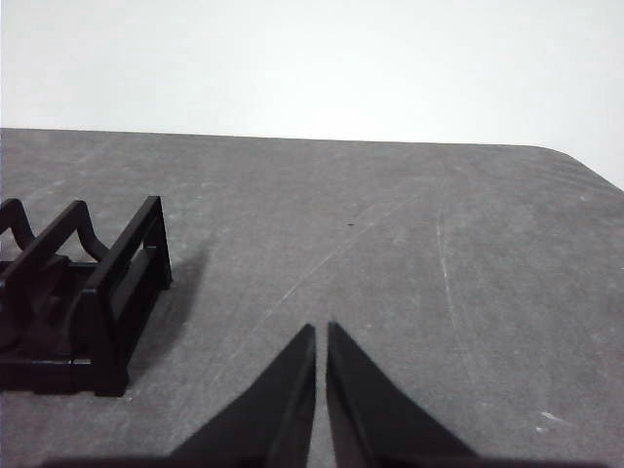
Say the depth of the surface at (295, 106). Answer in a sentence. From the lens, the surface at (295, 106) is about 68.3 cm away.
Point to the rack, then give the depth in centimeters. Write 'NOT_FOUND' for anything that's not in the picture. (88, 302), 23.0 cm
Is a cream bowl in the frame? Nope.
